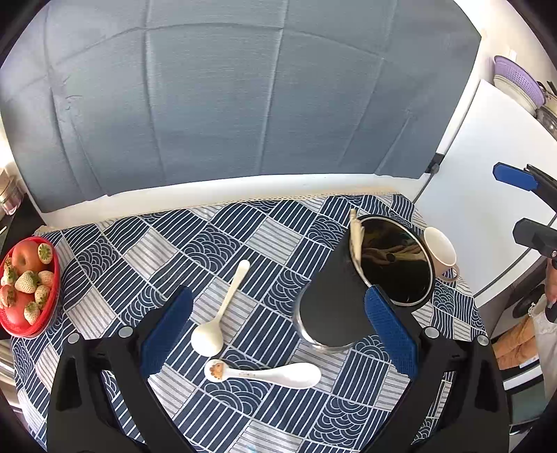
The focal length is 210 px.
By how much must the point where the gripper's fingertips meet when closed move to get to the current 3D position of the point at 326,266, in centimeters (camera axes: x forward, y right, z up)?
(7.9, 5.0, -0.6)

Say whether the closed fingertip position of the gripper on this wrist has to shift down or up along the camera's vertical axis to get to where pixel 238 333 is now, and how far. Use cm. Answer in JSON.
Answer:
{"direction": "down", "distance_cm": 10.6}

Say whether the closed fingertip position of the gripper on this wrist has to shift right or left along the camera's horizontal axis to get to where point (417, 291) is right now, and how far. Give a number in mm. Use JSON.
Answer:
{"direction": "right", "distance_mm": 140}

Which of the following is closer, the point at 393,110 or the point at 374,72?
the point at 374,72

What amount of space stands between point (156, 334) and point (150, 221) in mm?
323

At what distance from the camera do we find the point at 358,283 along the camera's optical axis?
156 mm

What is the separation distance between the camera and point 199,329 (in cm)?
23.4

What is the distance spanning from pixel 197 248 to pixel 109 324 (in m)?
0.19

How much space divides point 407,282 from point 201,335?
252mm

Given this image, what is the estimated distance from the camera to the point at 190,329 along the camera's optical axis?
24.4 centimetres

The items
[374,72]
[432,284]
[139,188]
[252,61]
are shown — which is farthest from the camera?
[139,188]

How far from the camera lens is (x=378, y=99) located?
365 millimetres

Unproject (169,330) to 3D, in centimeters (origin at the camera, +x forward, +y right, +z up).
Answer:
(8.0, -4.9, -4.7)

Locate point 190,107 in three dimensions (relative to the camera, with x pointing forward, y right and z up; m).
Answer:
(0.290, -0.142, 0.194)

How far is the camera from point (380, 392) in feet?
0.70

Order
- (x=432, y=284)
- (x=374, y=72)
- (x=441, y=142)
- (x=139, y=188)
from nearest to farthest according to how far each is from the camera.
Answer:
(x=432, y=284), (x=374, y=72), (x=139, y=188), (x=441, y=142)

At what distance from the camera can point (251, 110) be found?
0.33 meters

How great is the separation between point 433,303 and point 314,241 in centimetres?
28.4

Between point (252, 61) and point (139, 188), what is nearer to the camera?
point (252, 61)

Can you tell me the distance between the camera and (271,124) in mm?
363

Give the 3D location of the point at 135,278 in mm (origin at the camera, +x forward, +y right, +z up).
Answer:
(269, -216, -80)

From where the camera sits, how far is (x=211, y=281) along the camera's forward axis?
0.968ft

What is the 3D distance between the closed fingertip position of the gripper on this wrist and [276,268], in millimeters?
202

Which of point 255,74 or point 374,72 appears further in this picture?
point 374,72

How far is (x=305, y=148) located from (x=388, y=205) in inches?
9.89

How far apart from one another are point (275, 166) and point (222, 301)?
296 millimetres

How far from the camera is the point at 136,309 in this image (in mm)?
239
